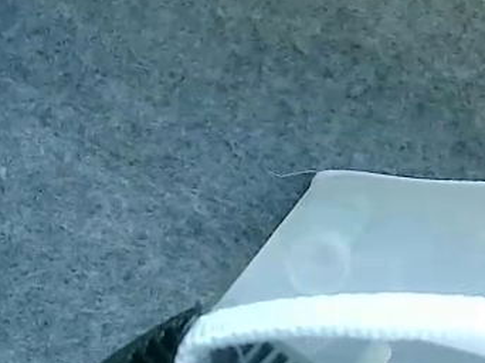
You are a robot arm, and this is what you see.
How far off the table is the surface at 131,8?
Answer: About 0.000 m.
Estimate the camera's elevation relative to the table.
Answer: About 0.291 m.
